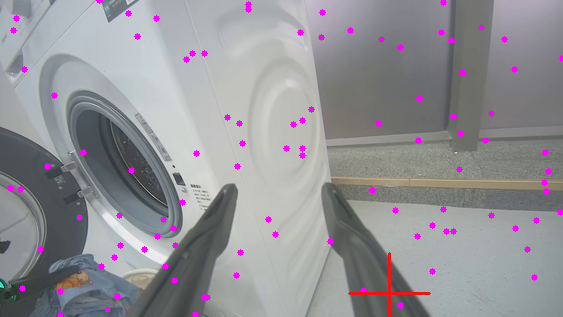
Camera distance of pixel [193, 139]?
26 cm.
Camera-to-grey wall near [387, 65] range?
98 cm.
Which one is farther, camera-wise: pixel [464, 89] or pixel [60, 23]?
Pixel [464, 89].
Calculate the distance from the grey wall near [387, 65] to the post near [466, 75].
31 cm.
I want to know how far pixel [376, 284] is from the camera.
6 cm.
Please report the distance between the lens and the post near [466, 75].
78 cm.
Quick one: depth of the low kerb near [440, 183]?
76 cm.
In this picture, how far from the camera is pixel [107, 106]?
35 cm.
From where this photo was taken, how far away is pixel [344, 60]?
104 cm.
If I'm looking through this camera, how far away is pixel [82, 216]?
54 cm.
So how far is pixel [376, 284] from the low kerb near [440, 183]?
88 cm.
